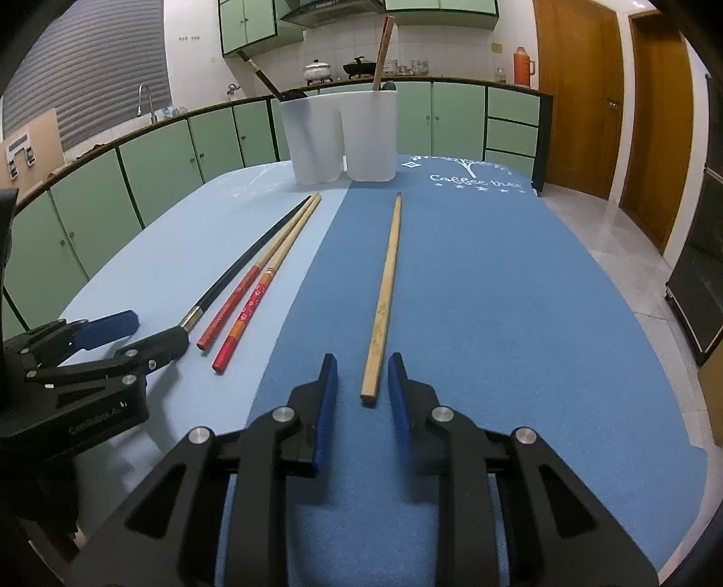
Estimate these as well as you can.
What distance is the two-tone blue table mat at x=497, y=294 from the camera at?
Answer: 164 millimeters
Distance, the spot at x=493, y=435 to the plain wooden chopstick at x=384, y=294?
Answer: 106 millimeters
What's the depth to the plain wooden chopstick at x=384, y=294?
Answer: 162 millimeters
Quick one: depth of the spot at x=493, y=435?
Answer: 69 millimeters
